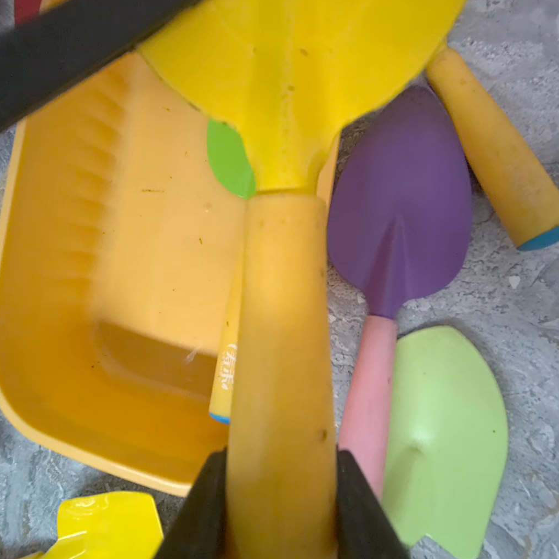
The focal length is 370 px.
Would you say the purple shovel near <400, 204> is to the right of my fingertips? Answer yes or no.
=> Yes
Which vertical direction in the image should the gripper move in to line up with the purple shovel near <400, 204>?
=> Up
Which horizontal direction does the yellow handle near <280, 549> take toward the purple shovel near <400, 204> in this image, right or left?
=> Right
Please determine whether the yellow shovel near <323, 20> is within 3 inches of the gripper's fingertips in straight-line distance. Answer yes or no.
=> No
